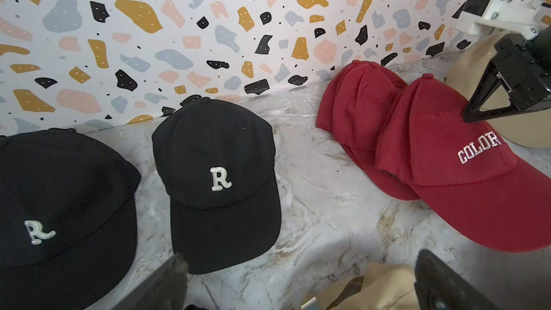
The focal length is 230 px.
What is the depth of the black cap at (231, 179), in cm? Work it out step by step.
Physical span ≈ 16.6 cm
Endpoints: (167, 193), (274, 171)
Span in pixels = √((274 - 167)² + (193 - 171)²) = 109 px
Depth = focal length × physical span / span in pixels = 230 × 16.6 / 109 = 35.0 cm
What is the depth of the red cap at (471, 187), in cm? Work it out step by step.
Physical span ≈ 11.8 cm
Endpoints: (446, 221), (506, 143)
Span in pixels = √((506 - 446)² + (221 - 143)²) = 98 px
Depth = focal length × physical span / span in pixels = 230 × 11.8 / 98 = 27.7 cm
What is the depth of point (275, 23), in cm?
43.9
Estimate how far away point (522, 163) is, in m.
0.286
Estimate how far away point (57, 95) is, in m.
0.404
